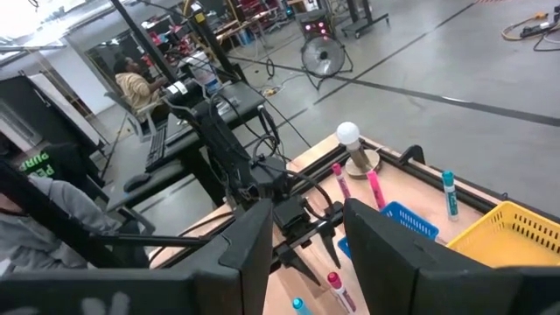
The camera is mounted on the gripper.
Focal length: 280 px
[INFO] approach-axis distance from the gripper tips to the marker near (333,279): 25 cm
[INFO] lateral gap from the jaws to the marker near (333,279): 7 cm to the right
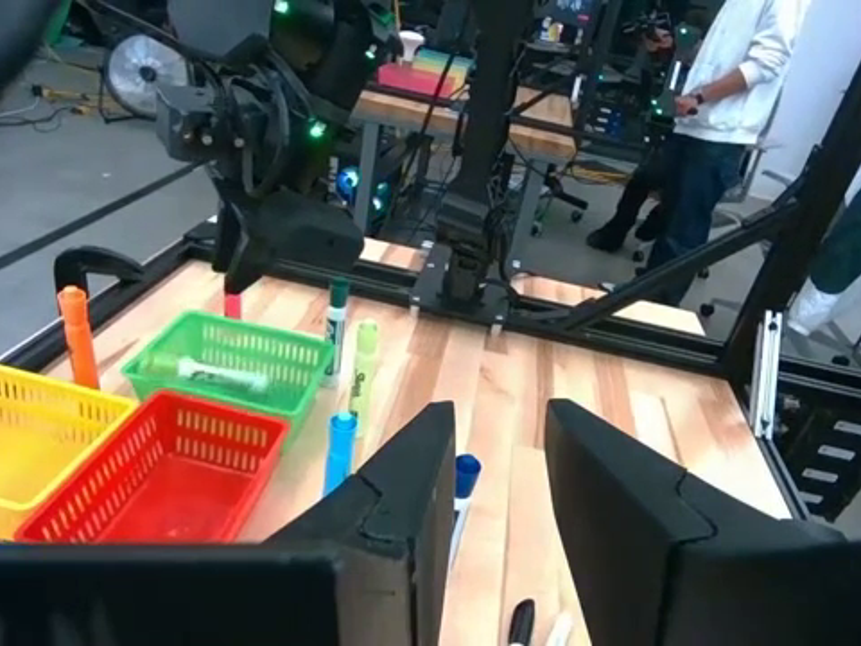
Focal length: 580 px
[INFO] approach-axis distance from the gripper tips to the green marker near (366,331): 36 cm
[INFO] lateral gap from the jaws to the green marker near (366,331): 8 cm to the left
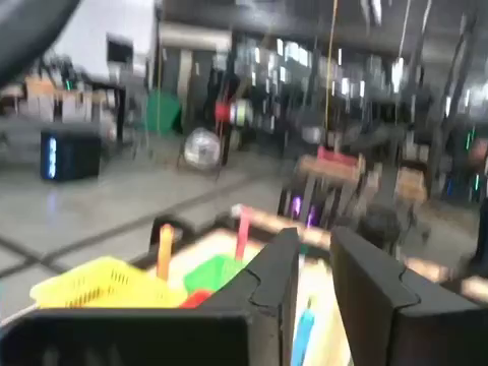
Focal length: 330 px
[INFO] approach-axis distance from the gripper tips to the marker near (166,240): 33 cm
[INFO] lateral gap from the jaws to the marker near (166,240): 19 cm to the left
